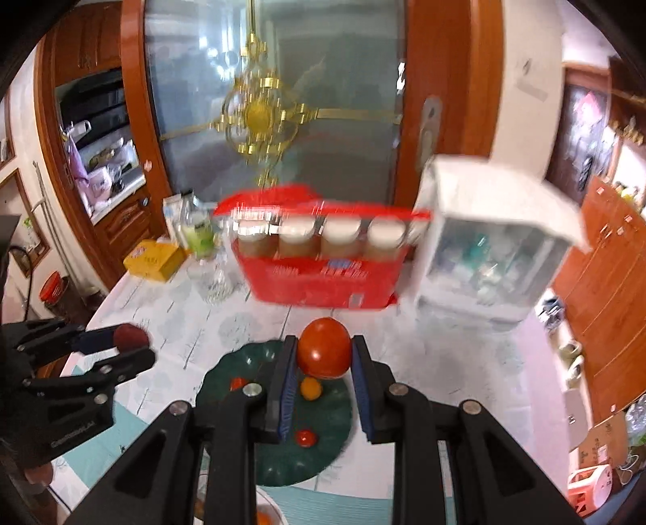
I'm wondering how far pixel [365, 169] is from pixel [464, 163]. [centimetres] 24.5 centimetres
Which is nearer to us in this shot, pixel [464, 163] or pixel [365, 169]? Pixel [464, 163]
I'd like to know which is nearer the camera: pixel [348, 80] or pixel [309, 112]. Pixel [348, 80]
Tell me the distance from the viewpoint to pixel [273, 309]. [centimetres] 48.6 centimetres
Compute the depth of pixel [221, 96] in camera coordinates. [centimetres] 40.2 centimetres
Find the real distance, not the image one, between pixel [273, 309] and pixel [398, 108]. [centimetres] 47.2 centimetres
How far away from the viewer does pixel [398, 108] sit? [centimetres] 37.8 centimetres
